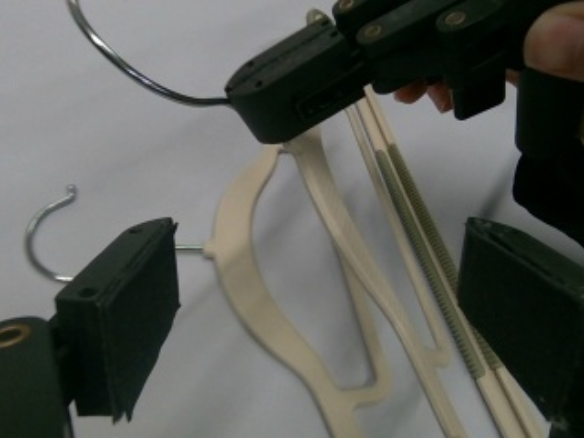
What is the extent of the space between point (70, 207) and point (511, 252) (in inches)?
7.20

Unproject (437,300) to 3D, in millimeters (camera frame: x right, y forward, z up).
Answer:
(75, 208, -42)

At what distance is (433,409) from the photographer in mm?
172

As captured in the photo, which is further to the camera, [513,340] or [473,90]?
[473,90]

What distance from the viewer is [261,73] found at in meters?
0.13

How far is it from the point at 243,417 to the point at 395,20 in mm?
146

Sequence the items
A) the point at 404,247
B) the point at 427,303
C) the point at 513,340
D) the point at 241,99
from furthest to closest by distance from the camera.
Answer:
1. the point at 404,247
2. the point at 427,303
3. the point at 241,99
4. the point at 513,340

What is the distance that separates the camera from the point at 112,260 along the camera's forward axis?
7.6 cm

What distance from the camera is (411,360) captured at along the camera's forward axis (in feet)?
0.60

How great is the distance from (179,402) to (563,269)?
133 millimetres

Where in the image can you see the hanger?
(329, 192)

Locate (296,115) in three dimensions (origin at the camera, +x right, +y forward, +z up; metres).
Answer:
(0.001, 0.129, 0.034)

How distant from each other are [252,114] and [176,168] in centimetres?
10.3

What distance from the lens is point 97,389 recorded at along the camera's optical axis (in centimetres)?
6.6

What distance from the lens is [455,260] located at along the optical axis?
23.1 centimetres

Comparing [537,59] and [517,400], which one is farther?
[517,400]

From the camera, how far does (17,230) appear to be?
17.1cm

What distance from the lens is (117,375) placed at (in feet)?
0.22
